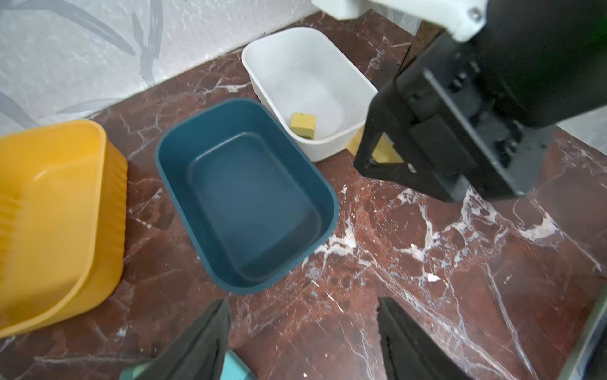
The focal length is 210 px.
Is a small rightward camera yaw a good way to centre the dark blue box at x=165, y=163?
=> No
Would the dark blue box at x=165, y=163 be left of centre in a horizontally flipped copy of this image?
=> No
